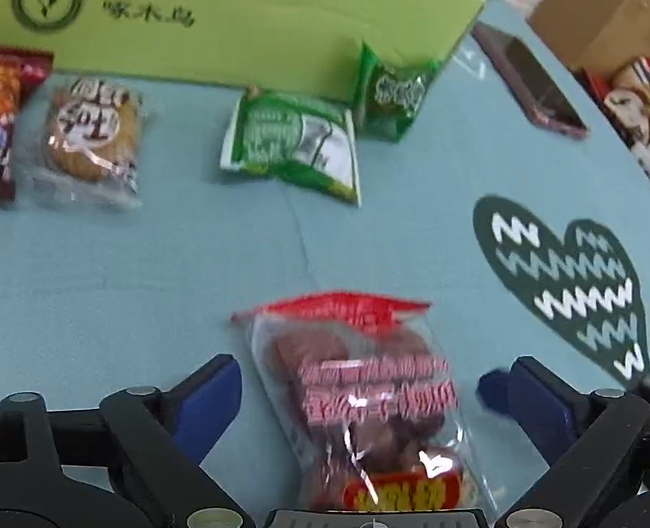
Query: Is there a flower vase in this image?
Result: no
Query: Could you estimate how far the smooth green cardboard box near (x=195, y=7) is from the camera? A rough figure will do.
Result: Seen from the camera, the smooth green cardboard box near (x=195, y=7) lies at a depth of 24 centimetres.
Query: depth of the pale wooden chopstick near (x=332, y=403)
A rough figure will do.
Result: I can't spot any pale wooden chopstick.
